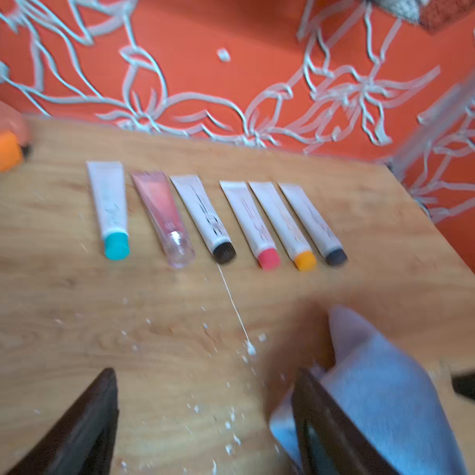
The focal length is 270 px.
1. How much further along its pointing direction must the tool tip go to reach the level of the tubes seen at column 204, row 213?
0.302 m
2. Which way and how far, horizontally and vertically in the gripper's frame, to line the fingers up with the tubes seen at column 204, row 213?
right by 0.006 m and down by 0.067 m
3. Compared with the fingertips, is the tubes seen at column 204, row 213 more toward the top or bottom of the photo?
top
